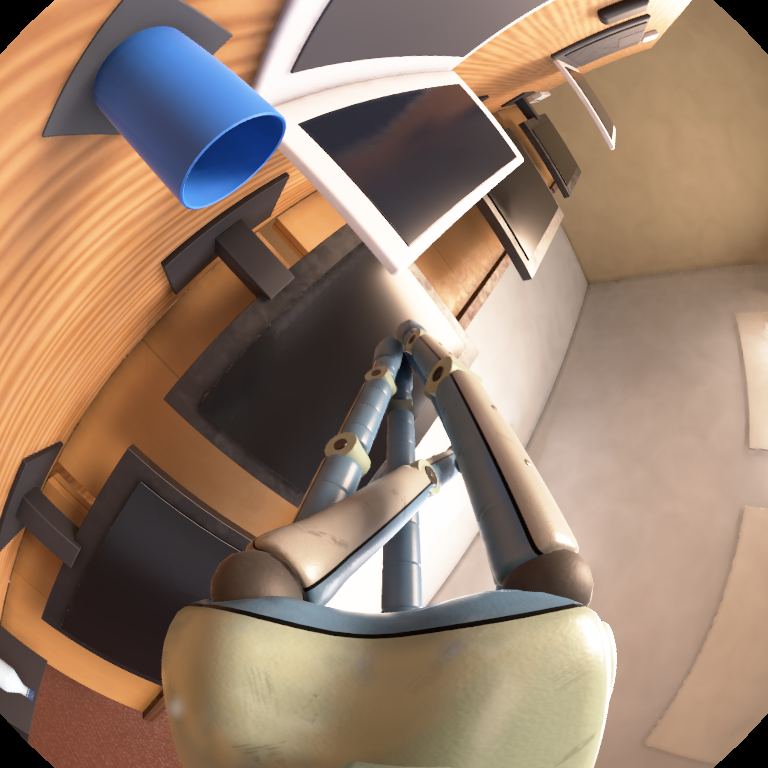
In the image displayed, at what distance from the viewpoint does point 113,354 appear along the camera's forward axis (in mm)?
401

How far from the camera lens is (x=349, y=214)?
9.50 inches

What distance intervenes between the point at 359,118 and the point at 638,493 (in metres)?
2.260

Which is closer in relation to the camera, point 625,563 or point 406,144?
point 406,144

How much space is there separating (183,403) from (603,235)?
395.0 centimetres

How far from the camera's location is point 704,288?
68.21 inches

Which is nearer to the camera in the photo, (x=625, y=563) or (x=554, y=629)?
(x=554, y=629)

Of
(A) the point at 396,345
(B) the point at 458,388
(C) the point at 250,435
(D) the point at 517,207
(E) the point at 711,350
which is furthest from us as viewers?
(E) the point at 711,350

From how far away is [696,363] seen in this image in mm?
1519

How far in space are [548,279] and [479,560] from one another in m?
2.587

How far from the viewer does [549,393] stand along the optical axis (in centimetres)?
256.8

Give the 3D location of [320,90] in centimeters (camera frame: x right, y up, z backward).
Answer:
(-6.9, 31.7, -21.5)

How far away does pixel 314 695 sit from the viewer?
19mm

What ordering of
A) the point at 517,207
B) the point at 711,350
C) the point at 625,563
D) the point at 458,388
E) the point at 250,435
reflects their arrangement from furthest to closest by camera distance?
the point at 711,350
the point at 625,563
the point at 517,207
the point at 250,435
the point at 458,388

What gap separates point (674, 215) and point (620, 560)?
10.557ft

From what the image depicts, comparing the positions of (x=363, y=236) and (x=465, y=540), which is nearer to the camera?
(x=363, y=236)

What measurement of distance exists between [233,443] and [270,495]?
10.25 inches

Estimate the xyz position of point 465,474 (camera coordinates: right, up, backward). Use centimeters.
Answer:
(1.7, -1.9, -6.0)

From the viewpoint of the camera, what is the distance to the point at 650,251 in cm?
224.6

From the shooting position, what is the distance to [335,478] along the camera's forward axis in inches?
3.91

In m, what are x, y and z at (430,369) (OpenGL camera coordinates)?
(0.016, 0.005, -0.104)

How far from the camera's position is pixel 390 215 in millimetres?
260

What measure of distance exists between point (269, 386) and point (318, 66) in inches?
17.64
